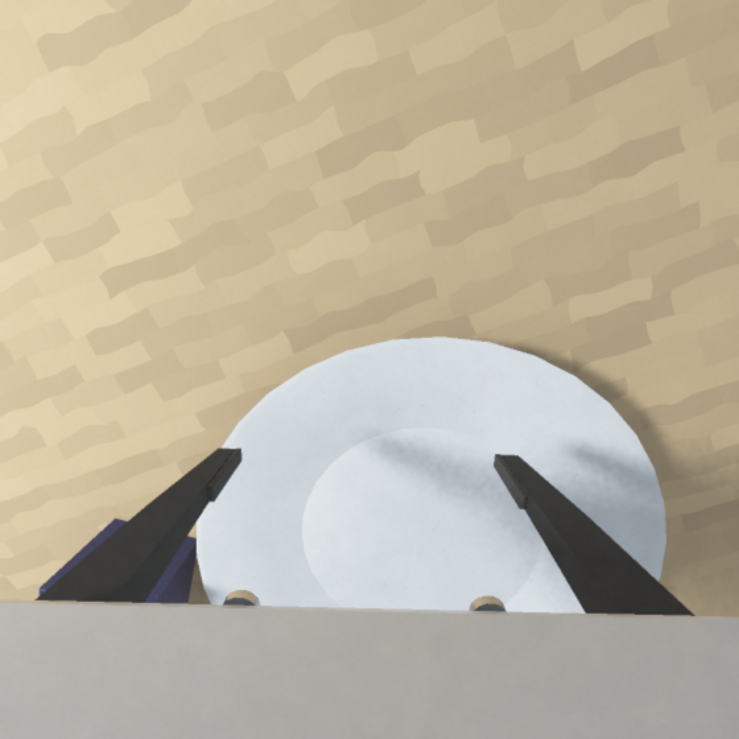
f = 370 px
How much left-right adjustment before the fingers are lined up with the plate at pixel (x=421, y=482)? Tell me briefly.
Roughly 2.5 cm right.
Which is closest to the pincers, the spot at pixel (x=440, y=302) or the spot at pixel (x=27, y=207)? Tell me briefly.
The spot at pixel (x=440, y=302) is the closer one.
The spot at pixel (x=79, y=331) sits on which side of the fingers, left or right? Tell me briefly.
Easy: left.
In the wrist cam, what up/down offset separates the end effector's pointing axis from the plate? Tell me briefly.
Shift 3.8 cm down to line up.
